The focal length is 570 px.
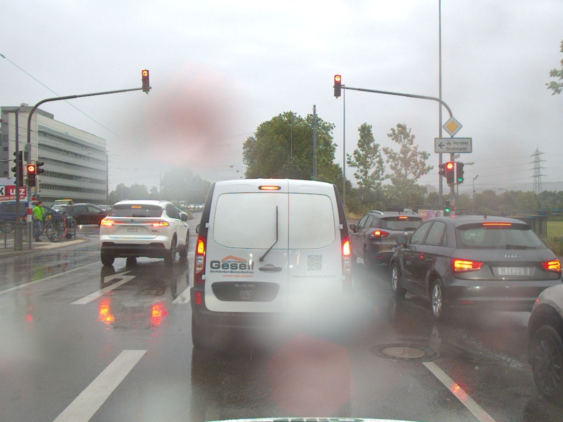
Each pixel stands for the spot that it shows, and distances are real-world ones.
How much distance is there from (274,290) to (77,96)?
1962 cm

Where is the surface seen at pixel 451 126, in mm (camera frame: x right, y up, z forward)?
(6943, 3283, 23142)

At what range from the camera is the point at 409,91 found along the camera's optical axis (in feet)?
76.2

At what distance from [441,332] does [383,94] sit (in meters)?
17.0

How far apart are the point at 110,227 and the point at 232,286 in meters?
9.20

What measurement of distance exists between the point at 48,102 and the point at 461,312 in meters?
20.3

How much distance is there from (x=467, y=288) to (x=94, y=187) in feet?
32.3

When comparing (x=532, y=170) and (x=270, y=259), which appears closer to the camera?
(x=270, y=259)

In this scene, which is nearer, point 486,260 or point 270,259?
point 270,259

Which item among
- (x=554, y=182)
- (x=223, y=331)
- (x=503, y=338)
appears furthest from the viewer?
(x=554, y=182)

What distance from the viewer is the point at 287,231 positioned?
5.76 metres

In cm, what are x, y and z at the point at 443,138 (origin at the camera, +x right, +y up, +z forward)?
(661, 280, 2302)

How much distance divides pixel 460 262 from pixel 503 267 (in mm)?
539

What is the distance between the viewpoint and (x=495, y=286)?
23.6ft

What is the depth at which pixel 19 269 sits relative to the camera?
19370 millimetres

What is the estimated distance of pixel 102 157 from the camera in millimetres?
13933

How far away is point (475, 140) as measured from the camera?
23.0 metres

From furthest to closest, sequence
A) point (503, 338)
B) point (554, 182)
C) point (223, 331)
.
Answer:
1. point (554, 182)
2. point (503, 338)
3. point (223, 331)

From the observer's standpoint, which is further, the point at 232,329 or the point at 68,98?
the point at 68,98

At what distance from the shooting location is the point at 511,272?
24.0 ft

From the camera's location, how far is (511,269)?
729cm

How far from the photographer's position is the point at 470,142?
2307cm

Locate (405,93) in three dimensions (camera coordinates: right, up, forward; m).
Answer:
(5.12, 4.62, 23.34)
